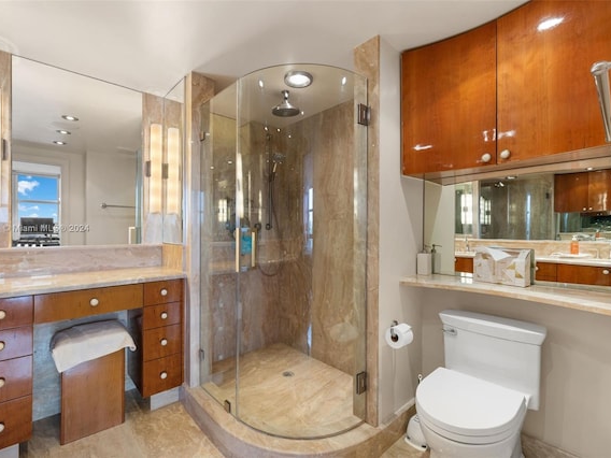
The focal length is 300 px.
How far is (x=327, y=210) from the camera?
7.85ft

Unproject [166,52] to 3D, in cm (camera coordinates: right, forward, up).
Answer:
(-86, 182, 109)

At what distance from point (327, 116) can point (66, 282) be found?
207 centimetres

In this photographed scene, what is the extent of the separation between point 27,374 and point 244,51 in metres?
2.14

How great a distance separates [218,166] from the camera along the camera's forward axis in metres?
2.22

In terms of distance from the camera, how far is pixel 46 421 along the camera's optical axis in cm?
185

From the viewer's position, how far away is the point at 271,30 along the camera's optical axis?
5.39 ft

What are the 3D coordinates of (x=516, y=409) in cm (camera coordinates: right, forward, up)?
(92, 134, -78)

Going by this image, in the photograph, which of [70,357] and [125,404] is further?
[125,404]

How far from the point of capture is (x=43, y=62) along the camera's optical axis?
185 centimetres

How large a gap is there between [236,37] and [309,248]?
1.54 m

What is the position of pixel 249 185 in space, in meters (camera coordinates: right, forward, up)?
(-0.42, 2.22, 0.32)

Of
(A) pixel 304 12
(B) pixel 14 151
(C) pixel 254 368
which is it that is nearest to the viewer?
(A) pixel 304 12

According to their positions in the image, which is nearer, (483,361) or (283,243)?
(483,361)

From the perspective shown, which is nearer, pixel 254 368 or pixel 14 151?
pixel 14 151

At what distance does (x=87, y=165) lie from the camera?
2.10m

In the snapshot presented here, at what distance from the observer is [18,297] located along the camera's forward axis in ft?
4.78

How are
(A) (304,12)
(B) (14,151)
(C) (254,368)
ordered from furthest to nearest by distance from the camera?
(C) (254,368) → (B) (14,151) → (A) (304,12)

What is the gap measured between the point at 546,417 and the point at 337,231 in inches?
61.5

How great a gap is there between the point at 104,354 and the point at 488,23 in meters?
2.77

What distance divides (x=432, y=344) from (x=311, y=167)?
1.56m

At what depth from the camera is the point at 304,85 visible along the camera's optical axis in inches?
84.6

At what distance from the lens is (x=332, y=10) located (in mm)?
1486
